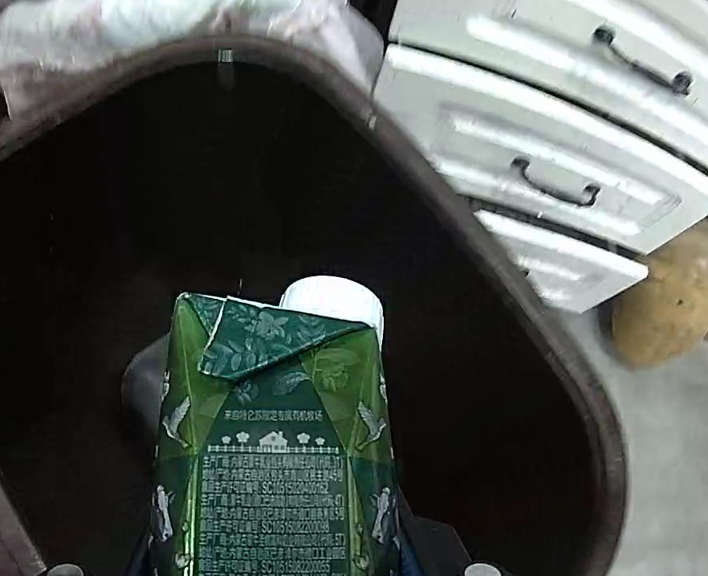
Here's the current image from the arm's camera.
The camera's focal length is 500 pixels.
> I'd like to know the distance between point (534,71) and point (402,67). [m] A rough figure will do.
Somewhere around 0.12 m.
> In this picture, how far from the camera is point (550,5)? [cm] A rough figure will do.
Point (550,5) sits about 33 cm away.
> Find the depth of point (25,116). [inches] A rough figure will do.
Approximately 7 in.
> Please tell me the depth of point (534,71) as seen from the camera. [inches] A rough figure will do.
The camera is 16 in from point (534,71).
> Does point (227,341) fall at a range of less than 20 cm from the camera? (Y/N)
Y.
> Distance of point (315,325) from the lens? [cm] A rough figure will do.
Roughly 10 cm.
